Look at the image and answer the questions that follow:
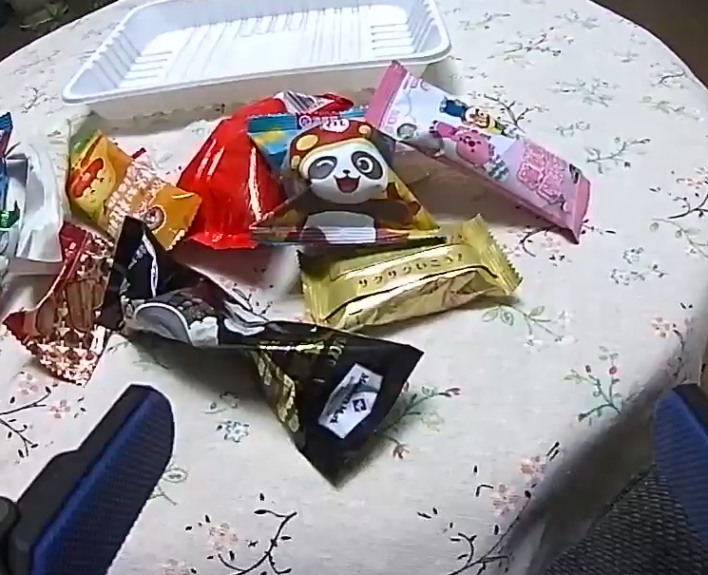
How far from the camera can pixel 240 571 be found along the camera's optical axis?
0.169 m

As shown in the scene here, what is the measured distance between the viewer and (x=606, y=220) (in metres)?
0.261

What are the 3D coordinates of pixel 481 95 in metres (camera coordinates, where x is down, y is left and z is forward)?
(-0.122, -0.081, 0.352)

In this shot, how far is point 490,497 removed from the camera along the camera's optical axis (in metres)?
0.177

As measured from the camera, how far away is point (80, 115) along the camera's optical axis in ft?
1.351

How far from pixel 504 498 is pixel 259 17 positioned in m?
0.462

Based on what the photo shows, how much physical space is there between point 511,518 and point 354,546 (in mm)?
52

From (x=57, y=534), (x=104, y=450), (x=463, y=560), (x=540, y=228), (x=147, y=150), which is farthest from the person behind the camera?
(x=147, y=150)

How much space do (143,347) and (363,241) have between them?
0.104m

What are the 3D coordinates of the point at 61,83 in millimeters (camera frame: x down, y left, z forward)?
(-177, 273, 463)

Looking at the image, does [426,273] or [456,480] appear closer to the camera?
[456,480]

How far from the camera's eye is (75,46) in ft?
1.740

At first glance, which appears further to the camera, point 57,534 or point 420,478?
point 420,478

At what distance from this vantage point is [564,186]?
10.12 inches

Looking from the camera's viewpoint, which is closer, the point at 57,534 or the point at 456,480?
the point at 57,534

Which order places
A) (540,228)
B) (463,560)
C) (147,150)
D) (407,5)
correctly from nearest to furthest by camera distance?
(463,560), (540,228), (147,150), (407,5)

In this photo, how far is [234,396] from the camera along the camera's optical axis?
0.216 meters

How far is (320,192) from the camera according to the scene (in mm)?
225

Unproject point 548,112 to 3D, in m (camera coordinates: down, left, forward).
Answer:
(-0.106, -0.119, 0.331)

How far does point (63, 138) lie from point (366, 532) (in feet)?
1.182

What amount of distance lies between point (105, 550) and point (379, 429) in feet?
0.416

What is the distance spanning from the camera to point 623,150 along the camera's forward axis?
11.75 inches

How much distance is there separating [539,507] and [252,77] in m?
0.287
